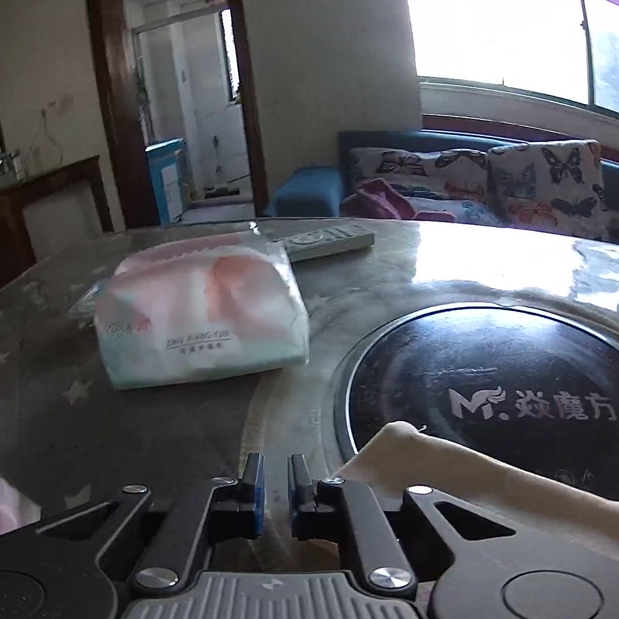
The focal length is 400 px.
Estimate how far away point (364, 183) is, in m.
1.520
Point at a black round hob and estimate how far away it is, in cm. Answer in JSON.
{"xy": [519, 408], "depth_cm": 19.5}
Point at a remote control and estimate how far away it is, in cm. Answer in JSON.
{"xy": [325, 240], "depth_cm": 38.0}
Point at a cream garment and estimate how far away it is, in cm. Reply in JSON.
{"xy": [513, 482], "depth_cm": 15.1}
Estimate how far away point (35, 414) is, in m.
0.233
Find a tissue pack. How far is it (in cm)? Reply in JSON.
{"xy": [201, 322], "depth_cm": 21.9}
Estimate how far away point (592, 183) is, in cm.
124.8
